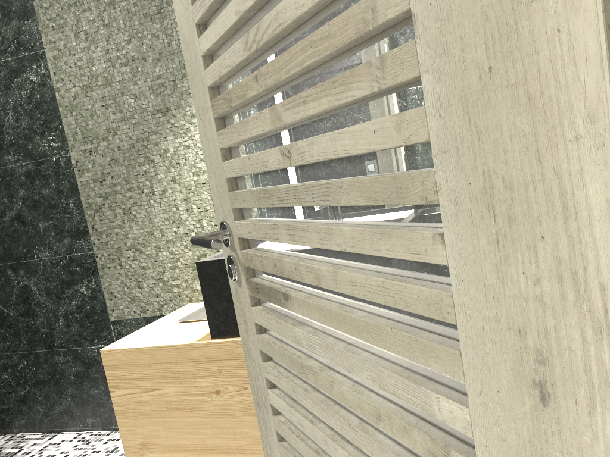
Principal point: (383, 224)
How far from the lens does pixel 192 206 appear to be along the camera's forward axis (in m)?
2.72

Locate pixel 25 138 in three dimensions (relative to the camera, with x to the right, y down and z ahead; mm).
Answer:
(-1990, -481, 2896)

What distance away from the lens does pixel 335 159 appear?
746 millimetres

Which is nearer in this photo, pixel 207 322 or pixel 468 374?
pixel 468 374

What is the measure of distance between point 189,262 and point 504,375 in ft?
8.36

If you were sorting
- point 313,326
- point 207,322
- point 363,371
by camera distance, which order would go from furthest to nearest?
point 207,322
point 313,326
point 363,371

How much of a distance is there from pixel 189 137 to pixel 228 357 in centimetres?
120

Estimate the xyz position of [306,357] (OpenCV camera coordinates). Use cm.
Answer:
(-15, 25, 99)

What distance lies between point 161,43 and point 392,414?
8.19 ft

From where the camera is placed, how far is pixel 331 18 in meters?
0.68

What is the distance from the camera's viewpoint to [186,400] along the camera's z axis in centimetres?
214

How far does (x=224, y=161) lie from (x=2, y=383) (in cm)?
312

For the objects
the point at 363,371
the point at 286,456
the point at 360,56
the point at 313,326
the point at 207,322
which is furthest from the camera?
the point at 207,322

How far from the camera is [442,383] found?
63 centimetres

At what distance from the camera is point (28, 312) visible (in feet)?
10.1

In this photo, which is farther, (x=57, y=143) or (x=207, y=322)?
(x=57, y=143)

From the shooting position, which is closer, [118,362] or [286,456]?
[286,456]

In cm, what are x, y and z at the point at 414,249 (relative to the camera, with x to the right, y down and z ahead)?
(4, 3, 59)

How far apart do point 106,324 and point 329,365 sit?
2.56 meters

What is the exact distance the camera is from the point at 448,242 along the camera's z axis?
54 centimetres

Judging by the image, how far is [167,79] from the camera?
263 cm

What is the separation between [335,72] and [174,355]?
1.79m

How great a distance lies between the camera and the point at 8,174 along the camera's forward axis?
2962 mm
